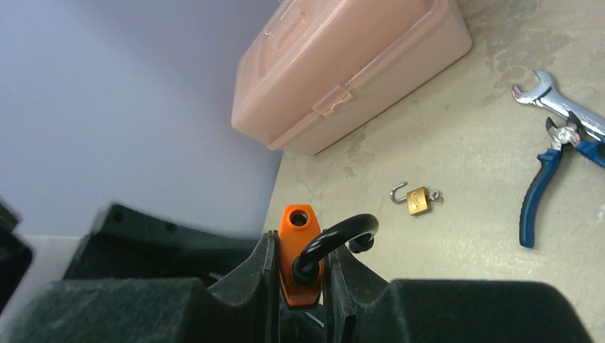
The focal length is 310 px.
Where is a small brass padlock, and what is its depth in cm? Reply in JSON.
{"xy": [419, 198], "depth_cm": 45.9}
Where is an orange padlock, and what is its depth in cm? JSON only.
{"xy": [299, 225], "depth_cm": 14.4}
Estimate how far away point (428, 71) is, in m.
0.492
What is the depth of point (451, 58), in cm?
47.0
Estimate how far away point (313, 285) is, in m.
0.119
